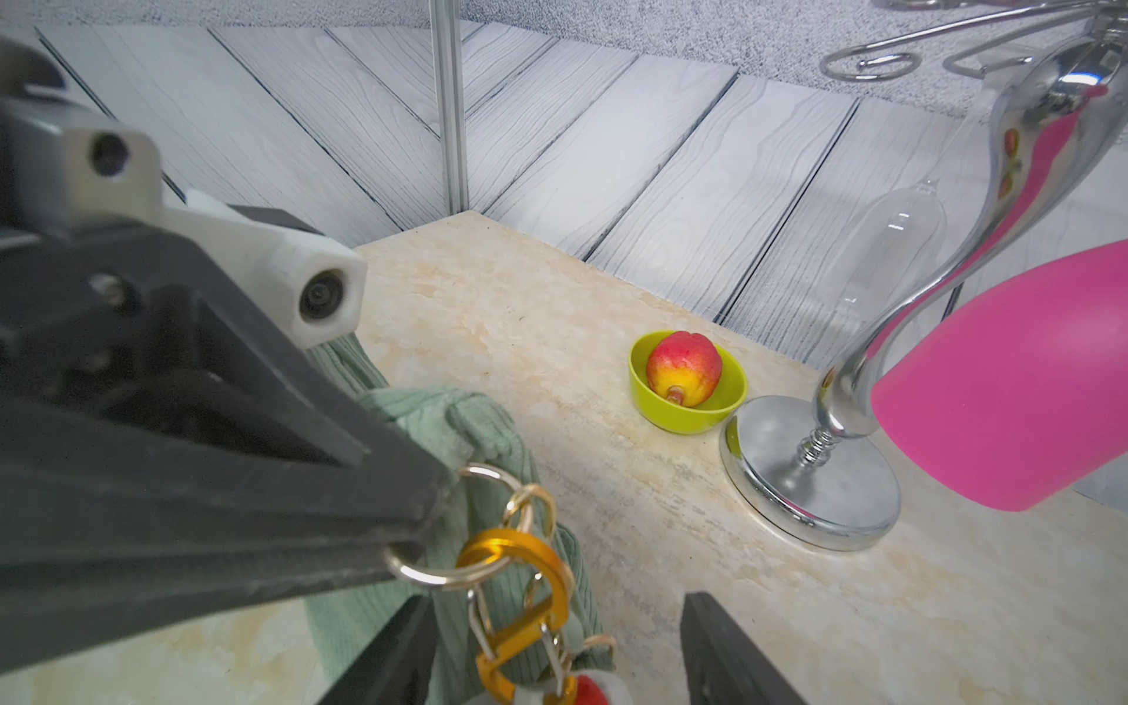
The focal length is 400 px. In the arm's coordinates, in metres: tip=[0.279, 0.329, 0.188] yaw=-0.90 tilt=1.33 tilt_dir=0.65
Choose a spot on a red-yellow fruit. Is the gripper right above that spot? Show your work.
Red-yellow fruit: at (683, 365)
Going straight down, the gripper lands at: (561, 596)
Error right in the image ≈ 0.118 m
Error up in the image ≈ 0.227 m
Image right, in the arm's axes = (cos(yaw), sin(yaw)) = (cos(-0.90), sin(-0.90)) = (0.622, -0.783)
Image up, in the arm's axes = (-sin(yaw), cos(yaw)) = (0.783, 0.622)
Move = error right × image right + error up × image up = 0.118 × (0.622, -0.783) + 0.227 × (0.783, 0.622) = (0.251, 0.049) m
Goal = tip + move = (0.279, 0.329) + (0.251, 0.049) = (0.530, 0.378) m
Length of the move = √(0.251² + 0.049²) = 0.256 m
Lined up (within 0.02 m)? 0.256 ≥ 0.02, so no
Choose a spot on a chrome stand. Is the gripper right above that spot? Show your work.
Chrome stand: at (824, 490)
Going straight down, the gripper lands at: (561, 596)
Error right in the image ≈ 0.227 m
Error up in the image ≈ 0.146 m
Image right, in the arm's axes = (cos(yaw), sin(yaw)) = (cos(-0.90), sin(-0.90)) = (0.622, -0.783)
Image up, in the arm's axes = (-sin(yaw), cos(yaw)) = (0.783, 0.622)
Move = error right × image right + error up × image up = 0.227 × (0.622, -0.783) + 0.146 × (0.783, 0.622) = (0.256, -0.087) m
Goal = tip + move = (0.279, 0.329) + (0.256, -0.087) = (0.535, 0.242) m
Length of the move = √(0.256² + (-0.087)²) = 0.270 m
Lined up (within 0.02 m)? 0.270 ≥ 0.02, so no
